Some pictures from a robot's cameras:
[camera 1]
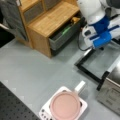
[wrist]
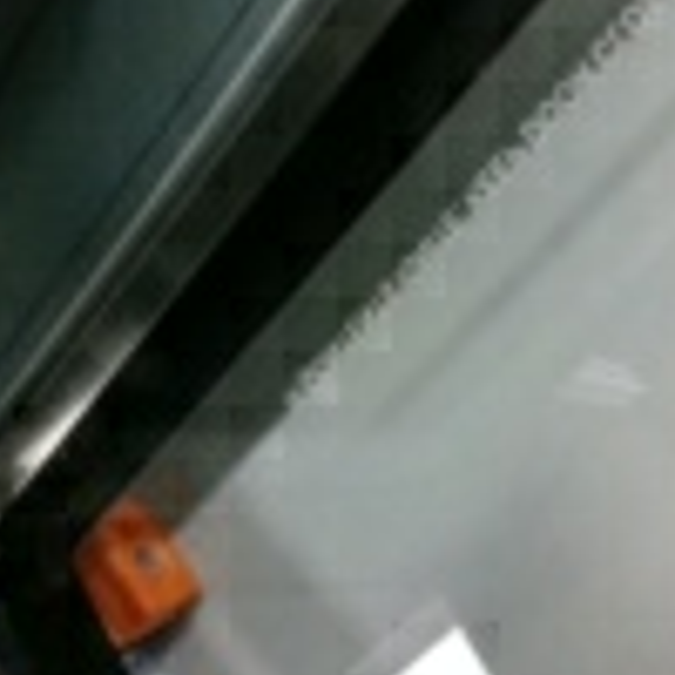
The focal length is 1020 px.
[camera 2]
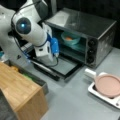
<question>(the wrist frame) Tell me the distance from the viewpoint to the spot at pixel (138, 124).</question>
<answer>The depth is 7.3 inches.</answer>
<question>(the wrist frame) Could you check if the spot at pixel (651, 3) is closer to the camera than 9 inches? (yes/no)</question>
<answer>yes</answer>
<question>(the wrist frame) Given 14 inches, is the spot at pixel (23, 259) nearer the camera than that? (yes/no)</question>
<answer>yes</answer>
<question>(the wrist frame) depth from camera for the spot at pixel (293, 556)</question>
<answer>That's 8.0 inches.</answer>
